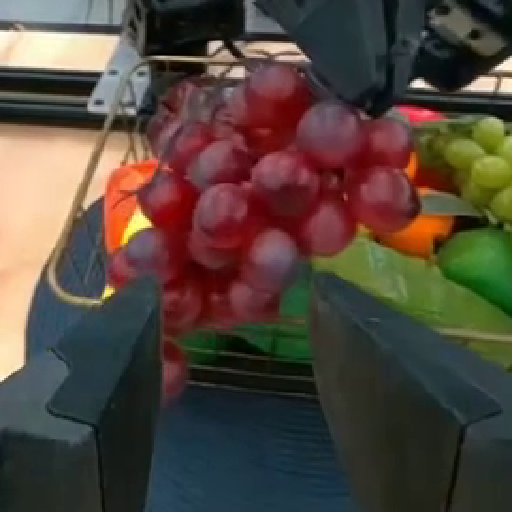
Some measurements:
What does the fruit @ column 384, row 202 measure across, in centimetres?
1.8
